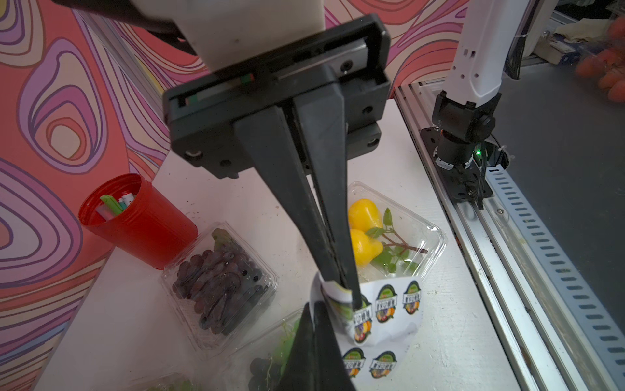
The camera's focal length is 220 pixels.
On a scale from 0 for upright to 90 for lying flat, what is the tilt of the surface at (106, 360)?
~90°

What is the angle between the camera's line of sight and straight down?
~39°

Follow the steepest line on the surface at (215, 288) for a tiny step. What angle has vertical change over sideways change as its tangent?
~7°

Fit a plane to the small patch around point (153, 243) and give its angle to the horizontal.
~90°

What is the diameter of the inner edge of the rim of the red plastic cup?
~4 inches

